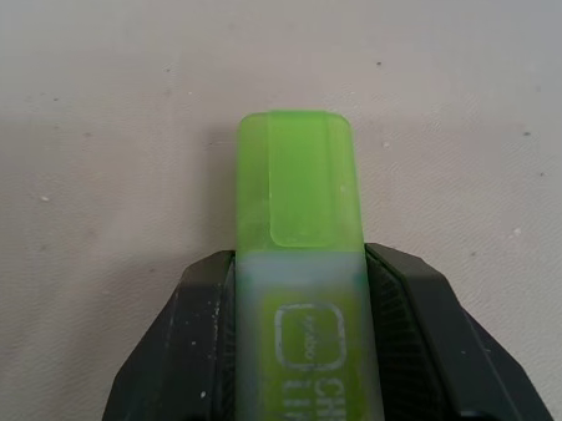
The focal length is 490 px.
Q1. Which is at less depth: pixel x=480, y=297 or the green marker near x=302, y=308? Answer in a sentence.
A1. The nearer one is the green marker near x=302, y=308.

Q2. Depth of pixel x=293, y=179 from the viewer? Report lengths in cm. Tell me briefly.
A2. Roughly 9.4 centimeters from the viewpoint.

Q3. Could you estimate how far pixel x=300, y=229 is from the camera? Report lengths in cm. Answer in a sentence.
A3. I'd estimate 8.9 centimeters.

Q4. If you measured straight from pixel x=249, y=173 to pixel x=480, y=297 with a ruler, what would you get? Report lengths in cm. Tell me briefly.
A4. Approximately 5.7 centimeters.

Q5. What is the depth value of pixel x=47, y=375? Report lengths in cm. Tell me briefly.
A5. Estimated at 8.8 centimeters.

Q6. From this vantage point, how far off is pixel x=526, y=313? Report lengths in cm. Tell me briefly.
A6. 10.7 centimeters from the camera.

